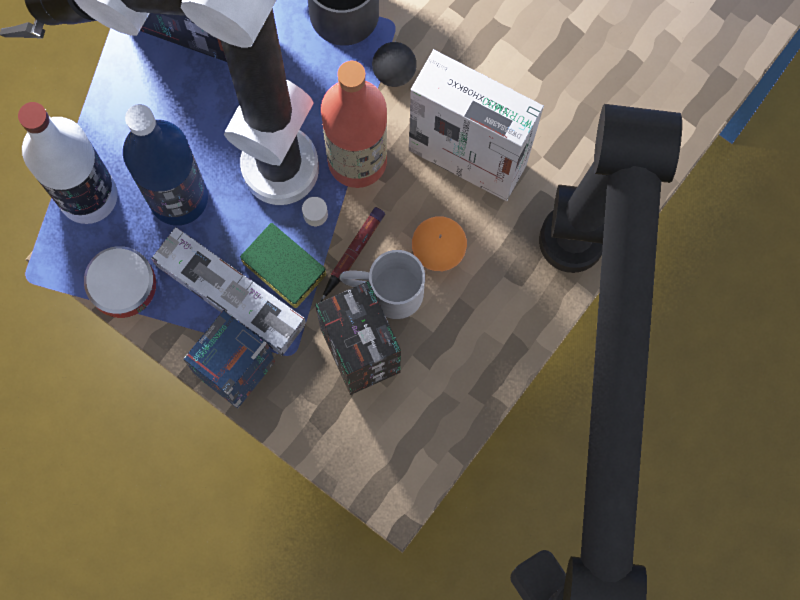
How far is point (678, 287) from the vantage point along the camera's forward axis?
2.810 metres

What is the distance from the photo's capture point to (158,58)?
1.938 metres

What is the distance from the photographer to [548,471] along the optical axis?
2.735 metres

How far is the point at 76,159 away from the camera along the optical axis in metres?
1.700

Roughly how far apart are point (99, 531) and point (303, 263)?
3.487 feet

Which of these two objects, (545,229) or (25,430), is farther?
(25,430)

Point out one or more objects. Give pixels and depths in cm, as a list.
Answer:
- mug [393,282]: 187.2 cm
- ball [394,64]: 188.0 cm

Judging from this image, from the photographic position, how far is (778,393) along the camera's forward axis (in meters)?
2.768

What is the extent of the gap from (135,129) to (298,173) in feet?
1.021

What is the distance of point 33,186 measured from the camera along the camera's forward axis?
9.333 ft

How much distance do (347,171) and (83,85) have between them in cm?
121.1

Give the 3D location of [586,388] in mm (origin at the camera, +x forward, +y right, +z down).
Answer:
(2768, 344, 163)

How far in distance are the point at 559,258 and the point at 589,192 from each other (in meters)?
0.317

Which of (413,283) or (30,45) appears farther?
(30,45)

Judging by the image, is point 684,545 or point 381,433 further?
point 684,545

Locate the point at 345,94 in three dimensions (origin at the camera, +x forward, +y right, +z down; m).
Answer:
(1.642, -0.060, -0.225)

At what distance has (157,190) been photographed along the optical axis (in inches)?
68.45

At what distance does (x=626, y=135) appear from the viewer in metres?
1.317
